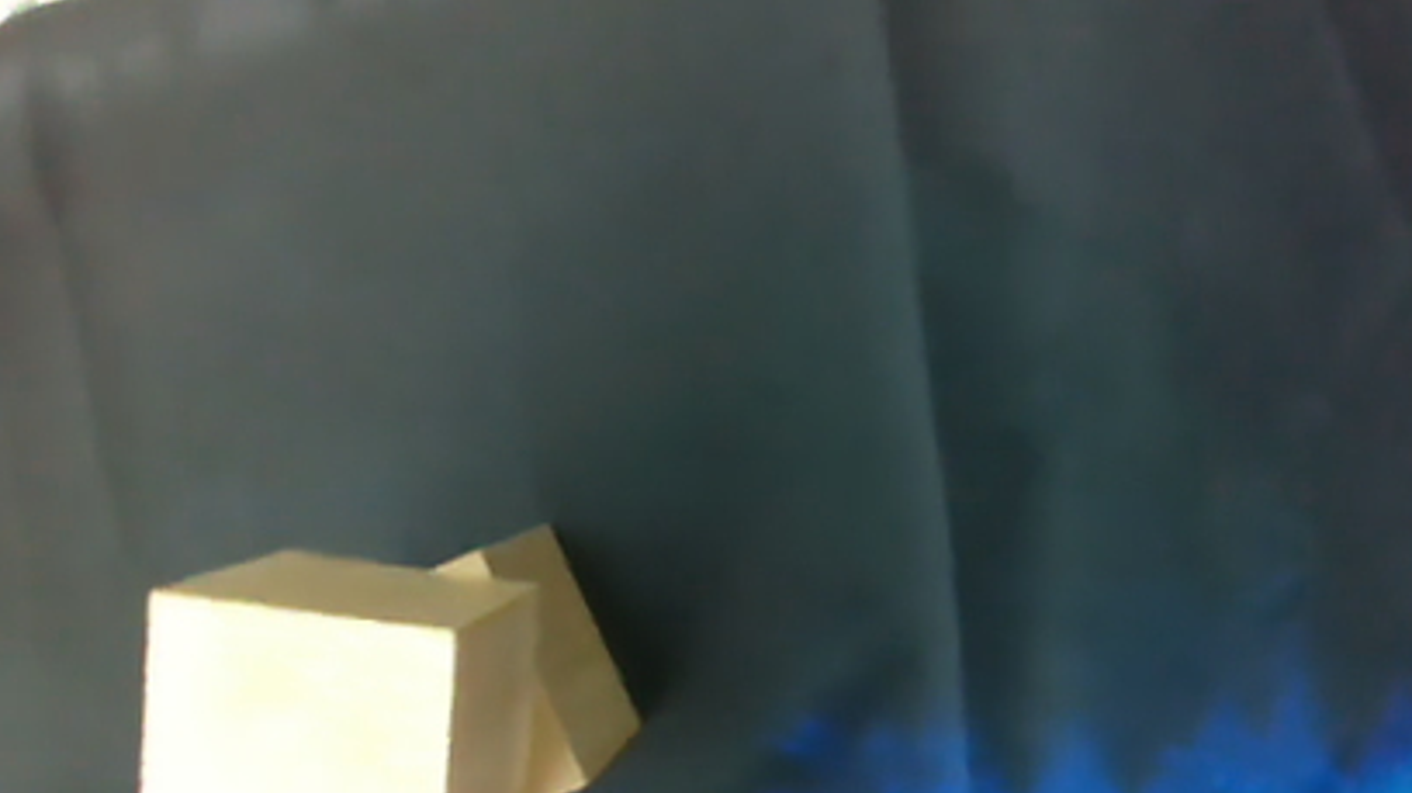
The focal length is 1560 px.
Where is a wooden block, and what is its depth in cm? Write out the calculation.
Location: (340, 687)
Opposite edges: (148, 723), (524, 752)
Size in pixels = √((524 − 148)² + (752 − 723)²) = 377 px
Physical size ≈ 7.5 cm
Distance from the camera = focal length × physical size / size in pixels = 1560 × 7.5 / 377 = 31.0 cm
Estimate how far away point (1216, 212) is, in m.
0.38
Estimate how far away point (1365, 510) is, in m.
0.39
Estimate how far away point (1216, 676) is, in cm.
39.6
